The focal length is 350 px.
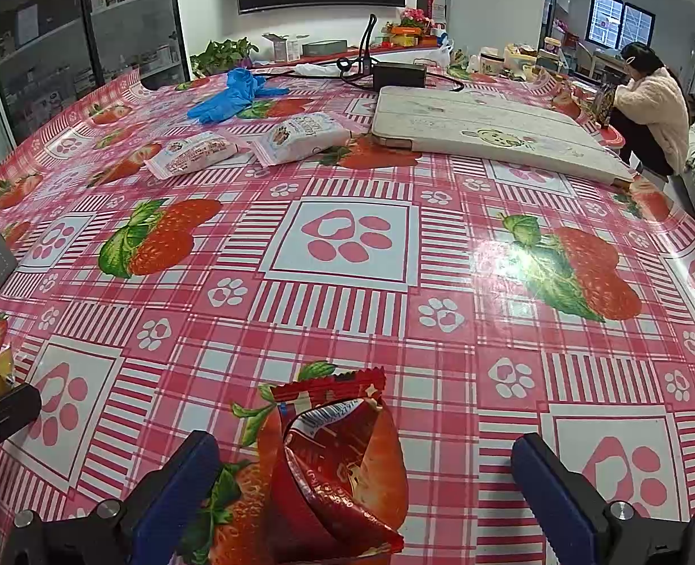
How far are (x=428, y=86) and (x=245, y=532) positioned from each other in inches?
20.70

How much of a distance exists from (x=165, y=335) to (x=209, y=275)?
0.040 m

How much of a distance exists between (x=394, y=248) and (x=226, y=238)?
0.093 meters

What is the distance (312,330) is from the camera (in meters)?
0.143

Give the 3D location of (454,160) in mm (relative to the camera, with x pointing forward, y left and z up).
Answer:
(256, -82, 98)

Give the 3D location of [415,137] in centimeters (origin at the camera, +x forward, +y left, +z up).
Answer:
(25.9, -5.2, 11.7)

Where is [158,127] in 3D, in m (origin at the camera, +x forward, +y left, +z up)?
(0.388, 0.252, 0.216)

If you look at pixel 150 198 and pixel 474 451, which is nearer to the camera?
pixel 474 451

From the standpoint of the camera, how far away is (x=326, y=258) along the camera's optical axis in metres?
0.173

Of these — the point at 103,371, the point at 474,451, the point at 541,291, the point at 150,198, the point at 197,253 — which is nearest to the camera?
the point at 474,451

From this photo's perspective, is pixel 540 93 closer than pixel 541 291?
No

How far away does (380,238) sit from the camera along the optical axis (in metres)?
0.183

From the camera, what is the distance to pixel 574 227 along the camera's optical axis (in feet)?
0.635

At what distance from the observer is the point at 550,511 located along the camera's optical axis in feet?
0.215

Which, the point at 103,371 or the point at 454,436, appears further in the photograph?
the point at 103,371

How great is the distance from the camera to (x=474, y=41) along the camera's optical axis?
125.70 inches

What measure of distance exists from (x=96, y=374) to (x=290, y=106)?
34.9 centimetres

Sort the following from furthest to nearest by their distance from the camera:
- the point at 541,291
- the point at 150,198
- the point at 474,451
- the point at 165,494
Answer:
1. the point at 150,198
2. the point at 541,291
3. the point at 474,451
4. the point at 165,494

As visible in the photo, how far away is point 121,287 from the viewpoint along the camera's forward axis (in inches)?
6.73

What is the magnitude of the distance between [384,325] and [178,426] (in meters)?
0.092

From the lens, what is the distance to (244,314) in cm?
15.1

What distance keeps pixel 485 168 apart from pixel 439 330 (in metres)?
0.168

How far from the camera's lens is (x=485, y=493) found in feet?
0.305
